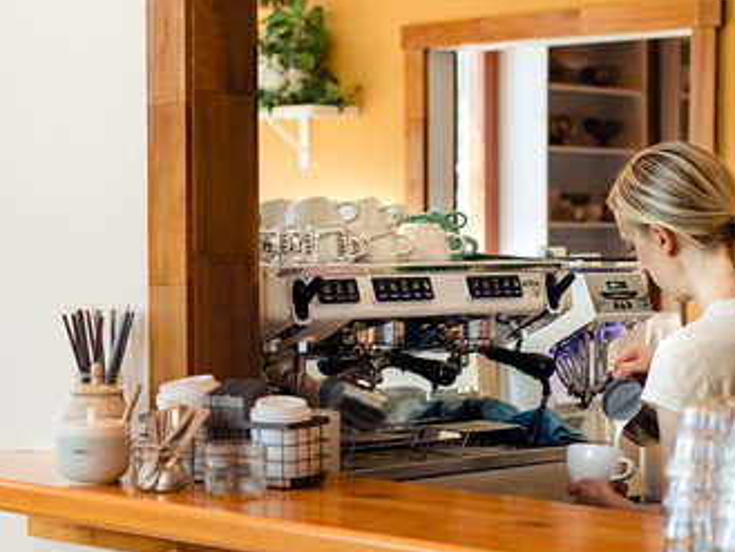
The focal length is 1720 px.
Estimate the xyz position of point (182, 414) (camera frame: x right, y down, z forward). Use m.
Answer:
(-0.30, 0.23, 2.81)

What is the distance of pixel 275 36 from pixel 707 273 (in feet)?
13.8

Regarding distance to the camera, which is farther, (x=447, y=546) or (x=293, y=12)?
(x=293, y=12)

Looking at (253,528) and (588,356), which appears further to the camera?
(588,356)

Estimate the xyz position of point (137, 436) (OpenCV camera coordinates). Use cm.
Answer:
(-40, 28, 297)

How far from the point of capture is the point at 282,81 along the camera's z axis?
278 inches

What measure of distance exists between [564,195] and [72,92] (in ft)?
14.7

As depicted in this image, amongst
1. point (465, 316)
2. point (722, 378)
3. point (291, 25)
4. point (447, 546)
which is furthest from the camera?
point (291, 25)

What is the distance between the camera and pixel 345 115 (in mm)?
7057

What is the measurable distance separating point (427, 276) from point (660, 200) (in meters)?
0.54

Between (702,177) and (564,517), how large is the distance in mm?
816

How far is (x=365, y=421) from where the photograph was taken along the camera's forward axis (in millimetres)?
3418

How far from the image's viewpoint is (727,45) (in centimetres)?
589

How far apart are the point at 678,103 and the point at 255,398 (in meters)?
5.94

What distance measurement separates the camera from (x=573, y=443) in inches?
137

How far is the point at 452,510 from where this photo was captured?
260 centimetres

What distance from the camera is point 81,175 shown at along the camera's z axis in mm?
3326

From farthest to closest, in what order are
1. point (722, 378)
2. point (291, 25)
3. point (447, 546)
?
point (291, 25) > point (722, 378) > point (447, 546)

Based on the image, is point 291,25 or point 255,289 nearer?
point 255,289

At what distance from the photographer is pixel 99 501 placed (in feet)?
9.10

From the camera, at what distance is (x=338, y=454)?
3.03 meters

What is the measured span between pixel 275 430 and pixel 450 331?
2.52ft

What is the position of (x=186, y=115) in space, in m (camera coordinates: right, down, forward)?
(-0.33, -0.29, 3.12)
